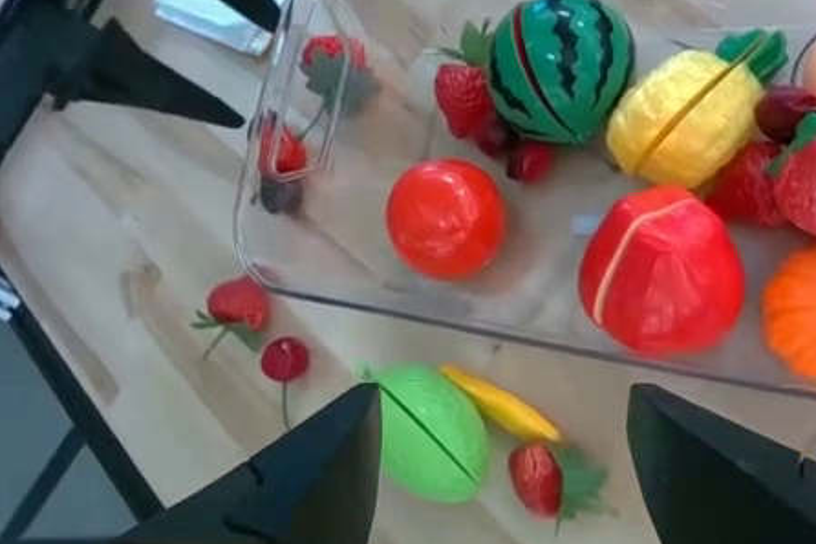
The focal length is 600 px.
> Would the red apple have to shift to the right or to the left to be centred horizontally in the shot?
Left.
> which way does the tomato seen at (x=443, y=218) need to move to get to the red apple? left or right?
Right.
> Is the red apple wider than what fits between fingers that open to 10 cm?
No.
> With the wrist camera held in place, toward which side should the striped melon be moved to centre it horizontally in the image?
Left.
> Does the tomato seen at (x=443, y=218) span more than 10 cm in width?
No.
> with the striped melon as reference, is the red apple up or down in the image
Down.
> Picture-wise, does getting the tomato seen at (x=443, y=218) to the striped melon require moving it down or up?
Up.
